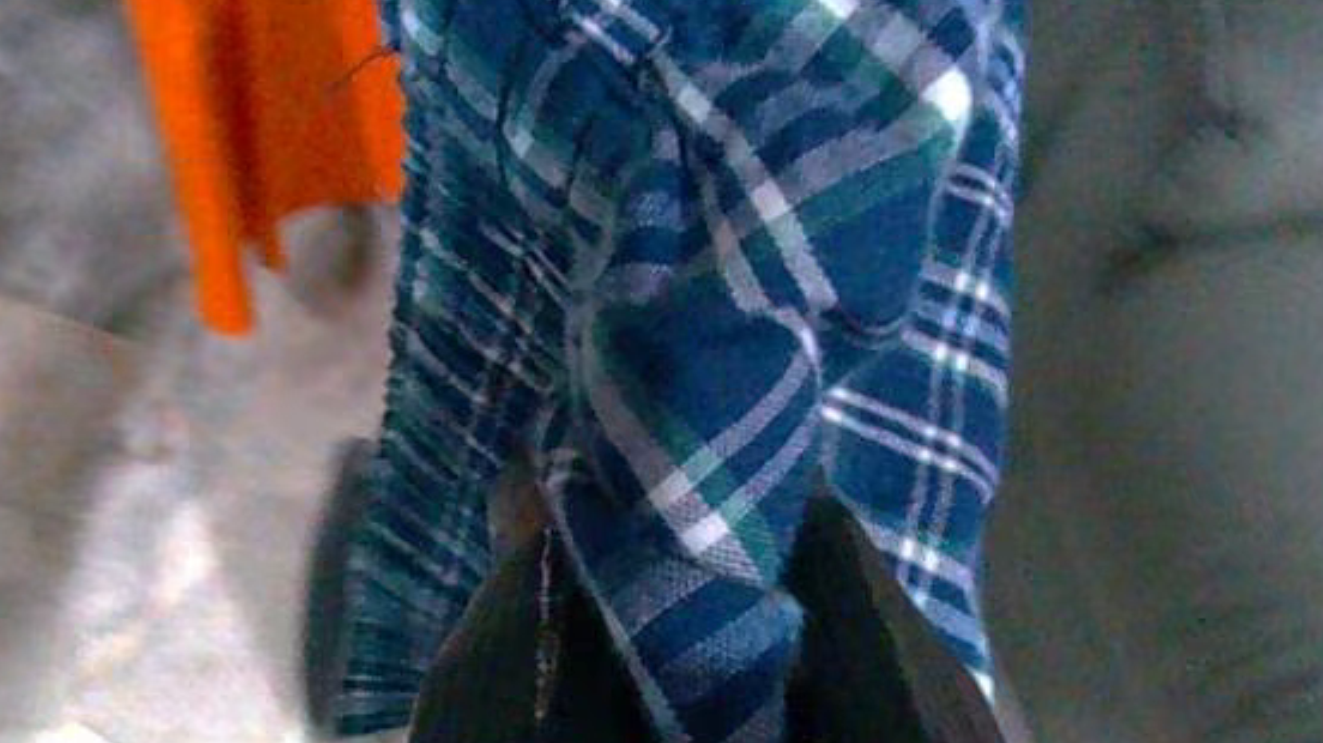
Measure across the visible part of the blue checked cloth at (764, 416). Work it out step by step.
Real size ~ 8.1 cm
Endpoints: (388, 395), (1000, 430)
Size in pixels = sqrt((1000 - 388)**2 + (430 - 395)**2) = 613 px
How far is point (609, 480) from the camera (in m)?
0.068
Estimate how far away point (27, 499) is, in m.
0.860
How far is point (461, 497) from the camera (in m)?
0.135
